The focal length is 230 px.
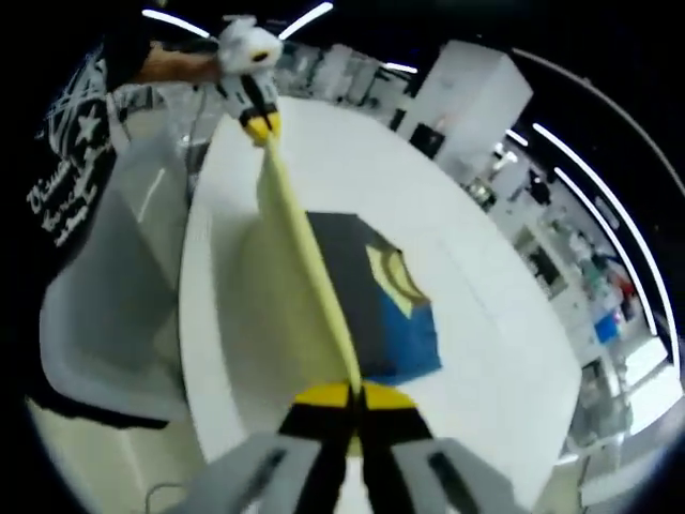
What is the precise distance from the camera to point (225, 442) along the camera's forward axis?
155 mm

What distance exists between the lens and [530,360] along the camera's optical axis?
1.386 ft

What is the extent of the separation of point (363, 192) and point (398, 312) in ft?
1.159

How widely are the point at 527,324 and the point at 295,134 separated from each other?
3.293ft

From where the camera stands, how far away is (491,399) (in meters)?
0.308

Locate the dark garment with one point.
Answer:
[369,300]

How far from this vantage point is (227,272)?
276 millimetres

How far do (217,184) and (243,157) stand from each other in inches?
5.84

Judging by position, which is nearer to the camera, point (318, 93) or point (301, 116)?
point (301, 116)

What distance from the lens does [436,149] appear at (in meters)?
2.320

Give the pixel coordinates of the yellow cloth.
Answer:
[289,246]

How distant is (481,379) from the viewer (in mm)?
328

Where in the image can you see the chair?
(107, 300)

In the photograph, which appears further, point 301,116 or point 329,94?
point 329,94

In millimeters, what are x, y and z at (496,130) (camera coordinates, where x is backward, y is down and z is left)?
(-2142, -2071, -2013)

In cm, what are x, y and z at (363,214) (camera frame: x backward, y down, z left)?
(-48.7, -14.2, -2.6)

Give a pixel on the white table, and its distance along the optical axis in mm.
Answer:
(471, 353), 357 mm

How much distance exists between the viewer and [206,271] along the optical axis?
0.262 metres

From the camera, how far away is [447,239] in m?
0.588

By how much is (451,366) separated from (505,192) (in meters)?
2.432
